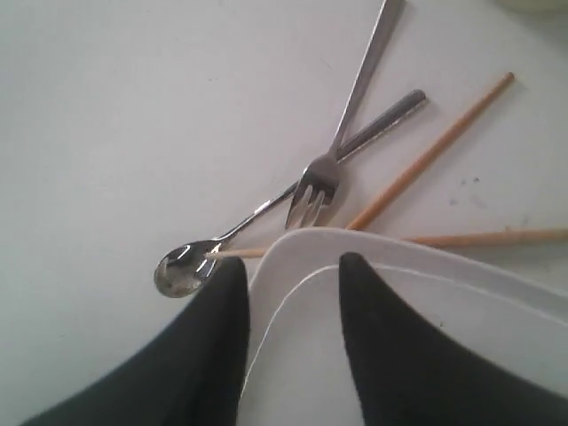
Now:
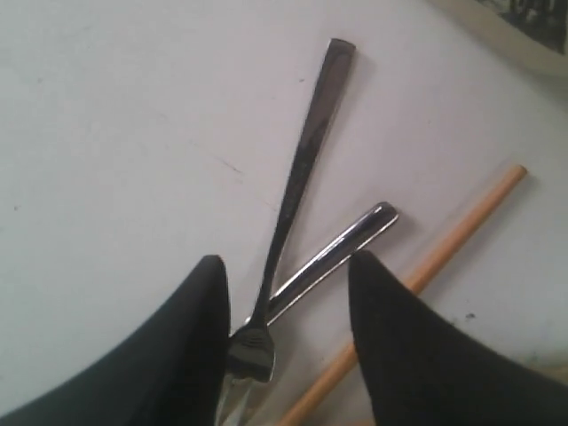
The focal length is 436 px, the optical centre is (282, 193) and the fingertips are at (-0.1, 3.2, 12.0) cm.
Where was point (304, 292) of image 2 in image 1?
[363, 145]
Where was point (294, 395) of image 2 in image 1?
[349, 218]
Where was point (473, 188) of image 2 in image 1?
[478, 87]
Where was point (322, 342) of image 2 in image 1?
[369, 187]
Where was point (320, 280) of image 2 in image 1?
[375, 139]
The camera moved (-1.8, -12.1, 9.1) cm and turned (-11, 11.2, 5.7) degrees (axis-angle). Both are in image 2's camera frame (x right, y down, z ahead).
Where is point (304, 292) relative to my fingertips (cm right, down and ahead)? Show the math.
Same point in image 1: (363, 145)
Lens distortion: small
Corrected for the turn = (363, 145) rotated by (11, -11.2, -5.7) degrees = (269, 55)
Shift in y = 55 - 292 = -237 px
Pixels from centre = 55 - 193 = -138 px
Depth = (focal length * move down - pixels from centre * move ahead) / shift = (436 * (-12.1) - (-138) * 9.1) / (-237) = (-5275.6 - (-1255.8)) / (-237) = -4019.8 / (-237) = 17.0 cm
Right of the camera = (x - centre x) * depth / focal length = (304 - 282) * 17.0 / 436 = 0.9 cm
Down from the camera = (y - centre y) * depth / focal length = (292 - 193) * 17.0 / 436 = 3.9 cm
From the fingertips = (right, down, depth) - fingertips = (0.9, 3.9, 17.0) - (-0.1, 3.2, 12.0) = (1.0, 0.7, 5.0) cm
Is that point where the fingertips would close? no
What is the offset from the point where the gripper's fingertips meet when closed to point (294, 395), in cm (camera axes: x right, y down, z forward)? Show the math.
Same point in image 1: (349, 218)
Lens distortion: small
Corrected for the turn = (349, 218) rotated by (11, -11.2, -5.7) degrees = (261, 131)
Shift in y = 131 - 395 = -264 px
Pixels from centre = 131 - 193 = -62 px
Depth = (focal length * move down - pixels from centre * move ahead) / shift = (436 * (-12.1) - (-62) * 9.1) / (-264) = (-5275.6 - (-564.2)) / (-264) = -4711.4 / (-264) = 17.8 cm
Right of the camera = (x - centre x) * depth / focal length = (294 - 282) * 17.8 / 436 = 0.5 cm
Down from the camera = (y - centre y) * depth / focal length = (395 - 193) * 17.8 / 436 = 8.2 cm
From the fingertips = (right, down, depth) - fingertips = (0.5, 8.2, 17.8) - (-0.1, 3.2, 12.0) = (0.6, 5.0, 5.8) cm
Is that point where the fingertips would close? no
